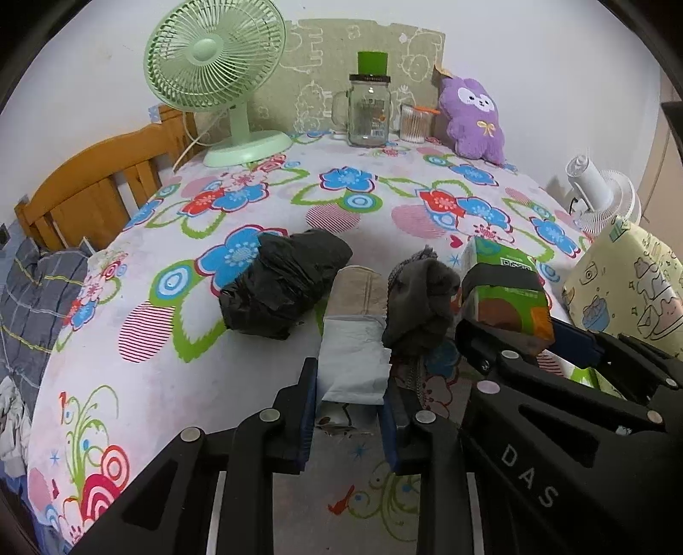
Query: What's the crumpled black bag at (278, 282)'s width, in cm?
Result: 5 centimeters
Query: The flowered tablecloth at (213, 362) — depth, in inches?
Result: 6 inches
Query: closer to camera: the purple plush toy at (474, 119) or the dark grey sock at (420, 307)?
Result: the dark grey sock
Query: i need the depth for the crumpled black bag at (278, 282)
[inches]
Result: 6 inches
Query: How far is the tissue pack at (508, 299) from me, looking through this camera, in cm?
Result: 12 centimeters
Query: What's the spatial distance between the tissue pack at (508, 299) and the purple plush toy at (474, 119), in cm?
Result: 46 centimeters
